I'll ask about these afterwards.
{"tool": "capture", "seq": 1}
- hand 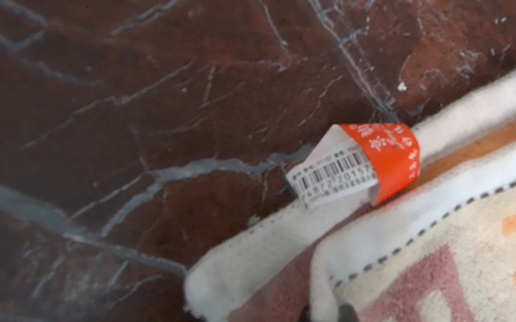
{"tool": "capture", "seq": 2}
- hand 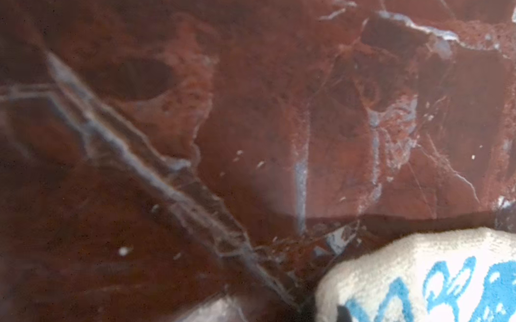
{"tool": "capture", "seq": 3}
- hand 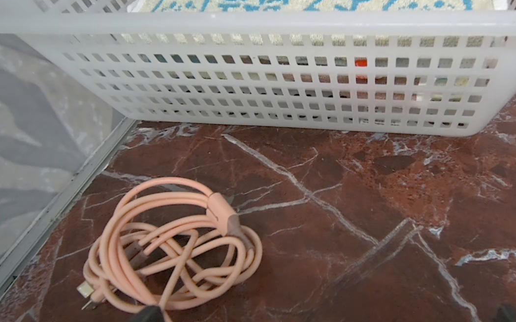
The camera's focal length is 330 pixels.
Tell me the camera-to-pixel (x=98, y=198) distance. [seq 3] 0.258 m
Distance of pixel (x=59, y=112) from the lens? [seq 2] 0.076 m
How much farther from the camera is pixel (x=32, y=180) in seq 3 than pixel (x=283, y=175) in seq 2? 0.223 m
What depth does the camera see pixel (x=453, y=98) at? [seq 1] 0.097 m
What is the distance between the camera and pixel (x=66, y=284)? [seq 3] 0.223 m
